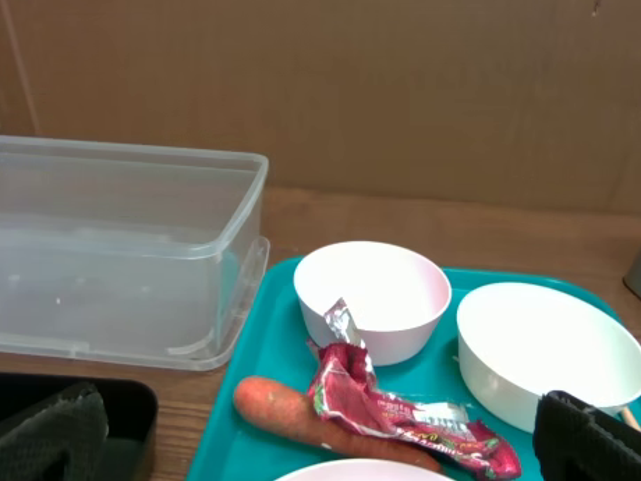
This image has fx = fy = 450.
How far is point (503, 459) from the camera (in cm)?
24.0
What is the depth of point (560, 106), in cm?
55.0
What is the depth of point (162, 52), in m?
0.560
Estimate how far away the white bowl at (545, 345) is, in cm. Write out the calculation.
Actual size: about 12.0 cm
Edges: (460, 369), (626, 331)
Apparent size = sqrt((626 - 460)^2 + (369 - 331)^2) = 170 px
Distance = focal length * actual size / apparent size = 450 * 12.0 / 170 = 31.8 cm
